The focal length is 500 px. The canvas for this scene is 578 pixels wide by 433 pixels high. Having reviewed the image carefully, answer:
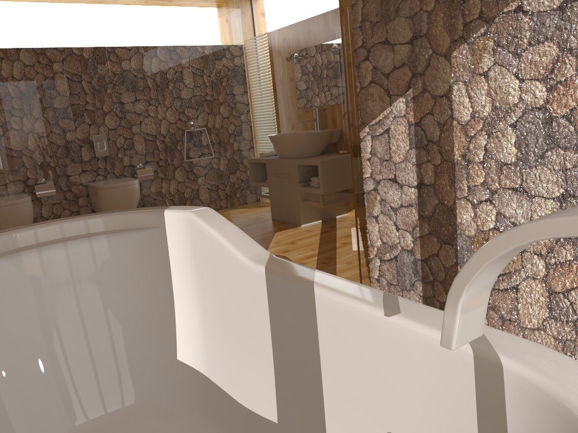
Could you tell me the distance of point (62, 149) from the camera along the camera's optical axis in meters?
4.45

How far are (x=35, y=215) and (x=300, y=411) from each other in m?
3.97

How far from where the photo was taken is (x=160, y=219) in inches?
64.1

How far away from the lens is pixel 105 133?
4647 mm

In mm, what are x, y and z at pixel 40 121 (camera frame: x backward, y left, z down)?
(-4328, 2150, -822)

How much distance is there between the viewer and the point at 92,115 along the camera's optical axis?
15.0ft

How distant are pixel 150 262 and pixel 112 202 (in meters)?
2.87

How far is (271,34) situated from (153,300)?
152 inches

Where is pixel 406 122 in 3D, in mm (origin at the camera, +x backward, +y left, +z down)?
(-2101, -491, -394)

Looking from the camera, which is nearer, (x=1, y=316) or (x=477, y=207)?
(x=1, y=316)

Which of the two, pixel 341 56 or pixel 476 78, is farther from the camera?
pixel 341 56

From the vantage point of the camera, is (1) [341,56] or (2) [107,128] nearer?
(1) [341,56]

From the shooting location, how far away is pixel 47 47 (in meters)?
4.30

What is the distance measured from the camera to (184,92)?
16.5ft

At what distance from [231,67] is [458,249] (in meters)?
3.92

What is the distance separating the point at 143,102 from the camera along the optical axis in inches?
189

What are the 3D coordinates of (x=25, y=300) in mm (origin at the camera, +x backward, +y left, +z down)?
(-1534, 809, 257)

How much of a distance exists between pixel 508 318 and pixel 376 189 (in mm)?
799

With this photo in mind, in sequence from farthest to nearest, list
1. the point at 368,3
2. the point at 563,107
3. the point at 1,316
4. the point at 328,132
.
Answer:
the point at 328,132 → the point at 368,3 → the point at 563,107 → the point at 1,316

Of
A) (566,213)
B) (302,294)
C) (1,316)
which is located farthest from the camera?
(1,316)

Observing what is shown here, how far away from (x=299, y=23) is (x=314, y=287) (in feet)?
13.0

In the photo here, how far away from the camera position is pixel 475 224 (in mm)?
1918

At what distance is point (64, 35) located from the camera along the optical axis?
14.3 ft
